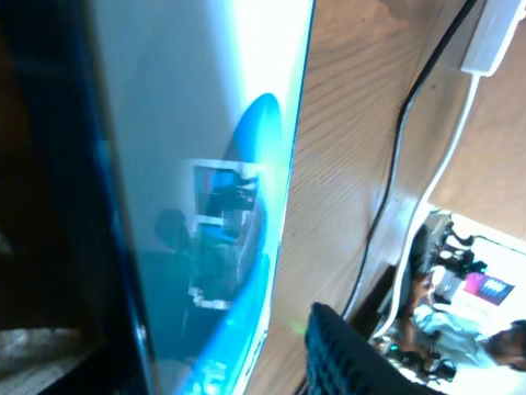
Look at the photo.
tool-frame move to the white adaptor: right by 22.1 cm, up by 7.6 cm, forward by 26.2 cm
